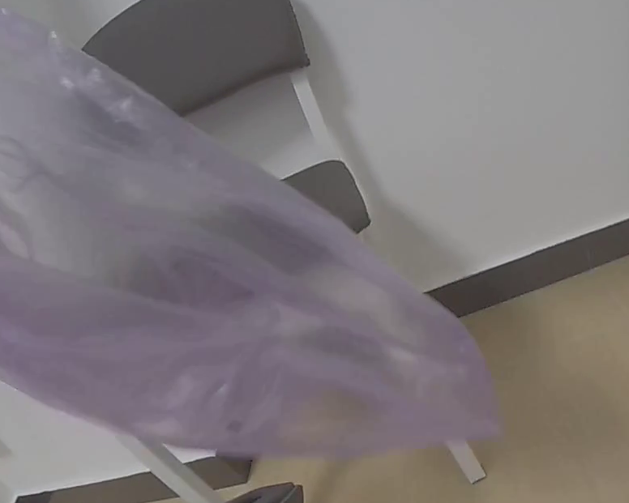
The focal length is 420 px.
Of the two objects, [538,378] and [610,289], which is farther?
[610,289]

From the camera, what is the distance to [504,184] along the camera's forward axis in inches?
29.27

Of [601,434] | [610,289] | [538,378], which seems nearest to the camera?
[601,434]

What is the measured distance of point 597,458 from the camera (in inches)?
17.14

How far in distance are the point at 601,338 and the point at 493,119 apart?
452 millimetres

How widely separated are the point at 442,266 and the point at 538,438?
1.350 ft

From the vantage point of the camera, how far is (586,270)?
0.771m

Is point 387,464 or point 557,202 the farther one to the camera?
point 557,202

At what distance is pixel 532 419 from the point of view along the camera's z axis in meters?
0.557

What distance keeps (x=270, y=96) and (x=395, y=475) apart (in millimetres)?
678

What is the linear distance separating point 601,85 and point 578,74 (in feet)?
0.173

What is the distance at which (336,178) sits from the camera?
1.760 feet

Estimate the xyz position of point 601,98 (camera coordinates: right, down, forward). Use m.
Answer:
(0.504, -0.304, 0.630)

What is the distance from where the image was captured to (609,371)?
539 mm

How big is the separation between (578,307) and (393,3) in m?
0.663

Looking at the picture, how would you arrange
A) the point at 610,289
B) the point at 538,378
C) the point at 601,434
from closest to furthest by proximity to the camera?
the point at 601,434 → the point at 538,378 → the point at 610,289

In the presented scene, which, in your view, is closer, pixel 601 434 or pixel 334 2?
pixel 601 434

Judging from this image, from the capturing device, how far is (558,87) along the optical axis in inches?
25.37

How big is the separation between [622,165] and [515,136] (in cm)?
23.9

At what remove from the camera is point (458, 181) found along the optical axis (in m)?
0.762

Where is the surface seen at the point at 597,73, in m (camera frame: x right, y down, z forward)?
(0.484, -0.345, 0.613)

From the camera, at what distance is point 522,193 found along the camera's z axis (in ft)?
2.440

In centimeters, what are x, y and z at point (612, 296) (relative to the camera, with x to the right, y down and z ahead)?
(56.9, 8.4, 66.9)
